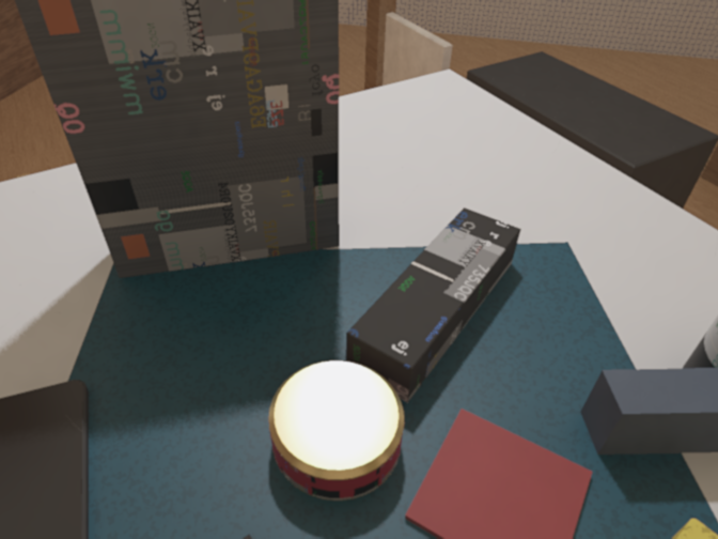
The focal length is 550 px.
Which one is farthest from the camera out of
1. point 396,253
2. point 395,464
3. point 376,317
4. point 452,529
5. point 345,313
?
point 396,253

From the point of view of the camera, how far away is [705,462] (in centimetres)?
36.8

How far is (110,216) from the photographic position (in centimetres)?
43.3

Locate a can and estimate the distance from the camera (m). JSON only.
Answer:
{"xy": [336, 430], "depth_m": 0.335}

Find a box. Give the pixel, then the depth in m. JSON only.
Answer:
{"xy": [432, 301], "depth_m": 0.411}

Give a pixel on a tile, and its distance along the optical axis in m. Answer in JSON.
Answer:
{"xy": [498, 487], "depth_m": 0.345}

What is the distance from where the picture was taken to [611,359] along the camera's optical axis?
16.79 inches

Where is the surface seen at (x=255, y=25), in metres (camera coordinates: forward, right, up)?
(0.365, -0.069, 0.163)

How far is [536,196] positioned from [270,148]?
0.963 ft

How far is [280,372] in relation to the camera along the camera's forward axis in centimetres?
40.8

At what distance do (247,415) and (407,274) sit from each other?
0.16 metres

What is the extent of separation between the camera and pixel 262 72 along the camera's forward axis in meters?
0.39

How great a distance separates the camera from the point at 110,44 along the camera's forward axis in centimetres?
34.9

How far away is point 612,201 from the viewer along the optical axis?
57.6cm

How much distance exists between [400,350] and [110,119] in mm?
260

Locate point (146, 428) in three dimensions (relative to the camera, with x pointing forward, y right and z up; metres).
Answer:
(0.370, -0.146, -0.109)

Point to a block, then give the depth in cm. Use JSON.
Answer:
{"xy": [665, 411], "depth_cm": 33.9}

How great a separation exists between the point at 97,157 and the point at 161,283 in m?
0.12

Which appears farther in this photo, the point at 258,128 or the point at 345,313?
the point at 345,313

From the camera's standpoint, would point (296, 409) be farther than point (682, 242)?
No

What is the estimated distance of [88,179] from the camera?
16.03 inches
